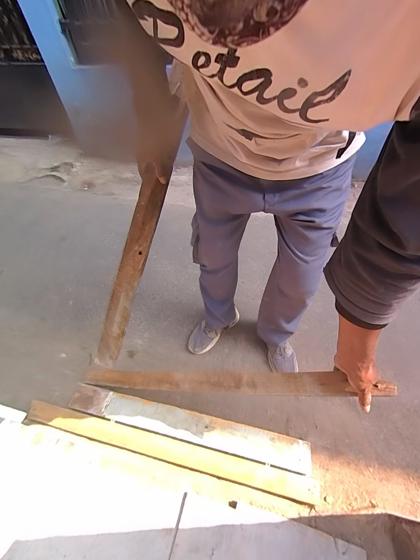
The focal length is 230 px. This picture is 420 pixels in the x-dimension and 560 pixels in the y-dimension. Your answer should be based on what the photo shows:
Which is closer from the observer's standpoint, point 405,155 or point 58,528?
point 405,155

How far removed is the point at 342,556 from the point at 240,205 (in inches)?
39.02

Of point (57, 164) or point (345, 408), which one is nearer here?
point (345, 408)

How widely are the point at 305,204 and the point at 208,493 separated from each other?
89.4 centimetres

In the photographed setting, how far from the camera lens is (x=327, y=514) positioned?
2.343ft

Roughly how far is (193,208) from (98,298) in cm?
90.0

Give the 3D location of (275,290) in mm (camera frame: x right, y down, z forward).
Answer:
(203, 31, 718)

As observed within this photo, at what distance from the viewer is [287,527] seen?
0.682m

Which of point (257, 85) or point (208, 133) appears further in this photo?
point (208, 133)

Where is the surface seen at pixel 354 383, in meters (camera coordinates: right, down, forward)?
(0.294, 0.210, 0.473)

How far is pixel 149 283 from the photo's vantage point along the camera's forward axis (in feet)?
4.172

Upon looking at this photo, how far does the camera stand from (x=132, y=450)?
2.665 feet

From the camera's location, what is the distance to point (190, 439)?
83.2cm

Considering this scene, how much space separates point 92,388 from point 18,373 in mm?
383

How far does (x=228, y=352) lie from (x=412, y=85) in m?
0.999

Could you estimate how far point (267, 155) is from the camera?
0.467 m

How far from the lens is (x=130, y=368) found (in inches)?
38.71

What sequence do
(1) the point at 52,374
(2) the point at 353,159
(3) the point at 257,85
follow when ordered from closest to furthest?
(3) the point at 257,85 < (2) the point at 353,159 < (1) the point at 52,374

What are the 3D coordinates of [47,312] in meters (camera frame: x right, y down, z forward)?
(-0.834, 0.169, 1.190)

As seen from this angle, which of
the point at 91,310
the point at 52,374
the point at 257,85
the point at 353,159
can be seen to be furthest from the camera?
the point at 91,310

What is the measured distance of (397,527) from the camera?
65.0 cm

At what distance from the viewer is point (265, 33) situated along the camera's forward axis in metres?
0.117

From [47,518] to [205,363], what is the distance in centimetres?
68.0
